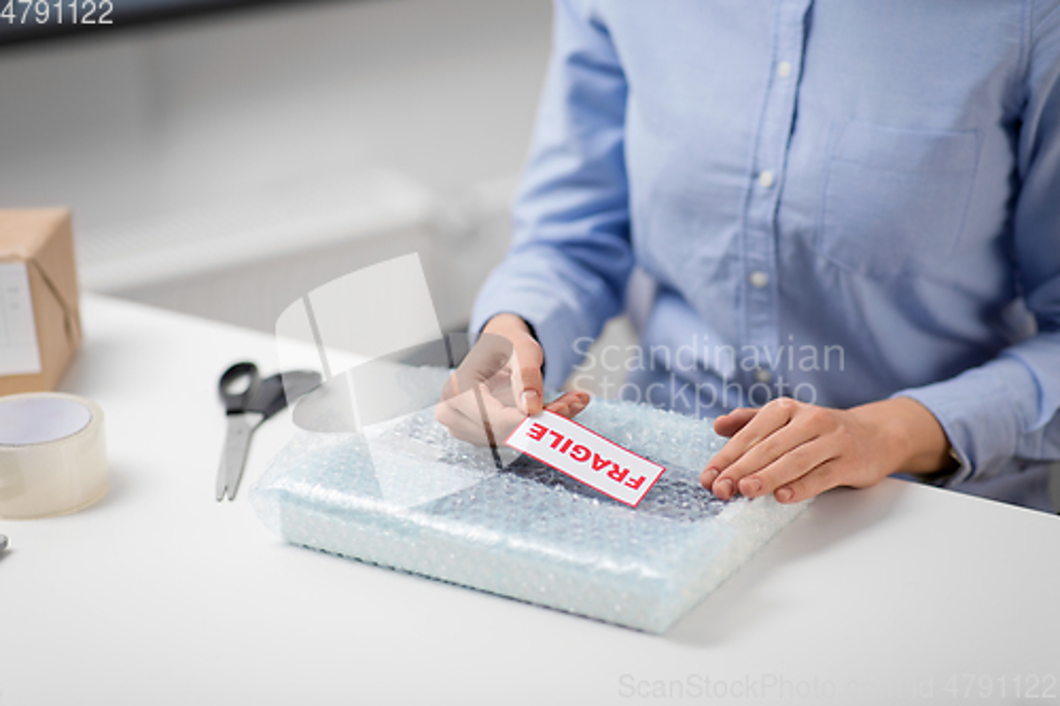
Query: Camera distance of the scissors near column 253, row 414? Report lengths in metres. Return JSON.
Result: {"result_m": 1.297}
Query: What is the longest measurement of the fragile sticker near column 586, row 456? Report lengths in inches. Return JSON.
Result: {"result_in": 4.0}
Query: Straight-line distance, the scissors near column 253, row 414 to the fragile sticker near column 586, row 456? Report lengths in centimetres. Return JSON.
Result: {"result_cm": 32.9}
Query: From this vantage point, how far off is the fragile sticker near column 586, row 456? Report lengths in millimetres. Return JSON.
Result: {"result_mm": 1099}
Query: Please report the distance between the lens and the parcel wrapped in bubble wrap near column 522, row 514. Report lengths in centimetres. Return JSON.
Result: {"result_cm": 106.1}
